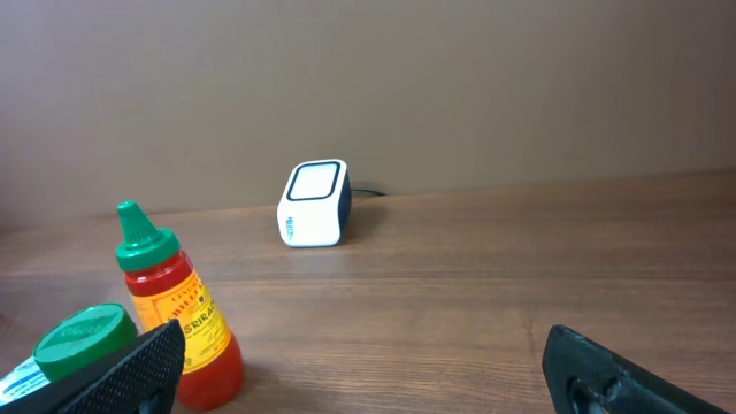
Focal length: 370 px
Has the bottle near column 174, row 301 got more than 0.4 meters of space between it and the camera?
nope
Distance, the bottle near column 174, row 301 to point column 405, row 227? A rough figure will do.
~0.33 meters
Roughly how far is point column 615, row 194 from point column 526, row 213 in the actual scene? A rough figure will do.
~0.13 meters
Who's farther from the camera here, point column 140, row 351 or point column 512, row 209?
point column 512, row 209
